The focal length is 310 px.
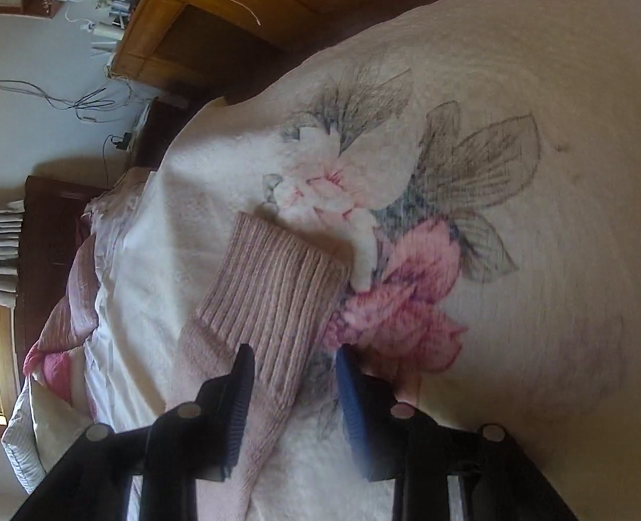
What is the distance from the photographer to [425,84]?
88 mm

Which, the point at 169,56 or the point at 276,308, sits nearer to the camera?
the point at 276,308

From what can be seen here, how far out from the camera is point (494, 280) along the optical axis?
6.8cm

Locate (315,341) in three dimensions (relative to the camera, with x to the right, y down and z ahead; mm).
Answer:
(-2, 30, 113)

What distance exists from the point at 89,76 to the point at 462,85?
212.7cm

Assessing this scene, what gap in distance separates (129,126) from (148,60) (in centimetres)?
44.7

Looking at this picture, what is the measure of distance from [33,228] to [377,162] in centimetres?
183.0

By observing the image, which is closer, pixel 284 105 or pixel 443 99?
pixel 443 99

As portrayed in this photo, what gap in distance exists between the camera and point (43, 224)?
1138mm

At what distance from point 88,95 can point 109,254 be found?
1380 mm

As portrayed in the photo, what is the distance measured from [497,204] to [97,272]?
3.584 feet

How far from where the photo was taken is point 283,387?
12.0 cm

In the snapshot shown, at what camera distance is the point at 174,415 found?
70 mm

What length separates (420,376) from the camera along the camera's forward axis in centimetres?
8.0

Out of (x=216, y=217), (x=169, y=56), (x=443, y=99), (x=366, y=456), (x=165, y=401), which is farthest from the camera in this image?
(x=169, y=56)

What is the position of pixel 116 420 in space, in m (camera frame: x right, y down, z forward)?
(-0.345, 0.271, 0.391)

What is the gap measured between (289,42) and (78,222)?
1285 millimetres

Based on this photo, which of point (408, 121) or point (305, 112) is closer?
point (408, 121)

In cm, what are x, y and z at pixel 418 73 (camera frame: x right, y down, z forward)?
(3.5, -6.5, 9.0)

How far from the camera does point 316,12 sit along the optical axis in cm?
96.1

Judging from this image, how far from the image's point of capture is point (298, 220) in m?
0.128

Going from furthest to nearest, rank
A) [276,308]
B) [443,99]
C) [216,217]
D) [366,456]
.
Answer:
[216,217] → [276,308] → [443,99] → [366,456]

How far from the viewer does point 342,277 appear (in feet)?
0.352
